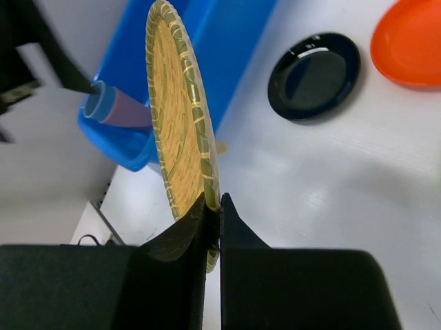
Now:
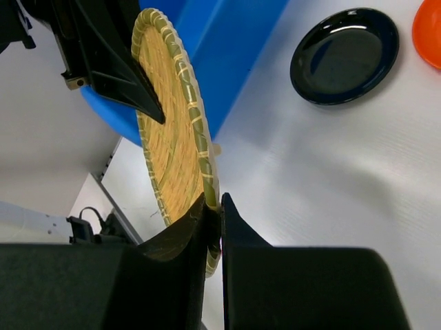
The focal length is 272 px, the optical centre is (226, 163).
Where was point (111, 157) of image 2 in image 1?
[108, 184]
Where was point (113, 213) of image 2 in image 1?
[111, 239]
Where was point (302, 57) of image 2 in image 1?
[277, 79]
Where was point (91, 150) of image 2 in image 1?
[89, 179]
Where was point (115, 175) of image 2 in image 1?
[112, 203]
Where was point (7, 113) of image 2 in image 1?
[9, 148]
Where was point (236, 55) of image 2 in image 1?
[217, 81]
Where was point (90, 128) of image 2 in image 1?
[88, 158]
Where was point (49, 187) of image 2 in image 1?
[49, 217]
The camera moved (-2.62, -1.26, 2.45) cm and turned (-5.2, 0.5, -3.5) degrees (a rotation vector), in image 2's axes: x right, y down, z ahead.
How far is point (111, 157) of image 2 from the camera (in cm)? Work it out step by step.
Match in image 1: (108, 184)
Lens distortion: small
With the camera's turn undone = (108, 184) rotated by (5.2, -0.5, 3.5) degrees = (105, 152)
Disparity in x = 105 - 111 = -6 px, too small to triangulate
Estimated depth: about 80.7 cm
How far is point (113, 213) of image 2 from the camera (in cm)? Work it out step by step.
Match in image 1: (111, 239)
Lens distortion: small
With the camera's turn undone = (111, 239) rotated by (5.2, -0.5, 3.5) degrees = (107, 206)
Disparity in y = 206 - 213 = -7 px, too small to triangulate
Estimated depth: about 66.5 cm
